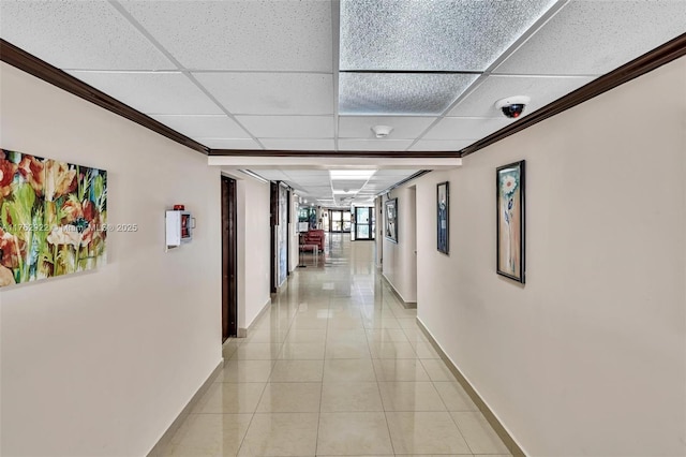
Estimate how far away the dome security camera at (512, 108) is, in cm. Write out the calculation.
Edge pixels: (495, 106), (530, 98)
Physical span ≈ 20.9 cm
Span in pixels = sqrt((530 - 495)^2 + (106 - 98)^2) = 36 px
Focal length ≈ 350 px
Depth = focal length * physical span / span in pixels = 350 * 20.9 / 36 = 203.2 cm
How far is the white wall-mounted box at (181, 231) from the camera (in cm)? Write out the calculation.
Edge pixels: (176, 209), (176, 247)
Physical span ≈ 28.2 cm
Span in pixels = 247 - 209 = 38 px
Depth = focal length * physical span / span in pixels = 350 * 28.2 / 38 = 259.7 cm
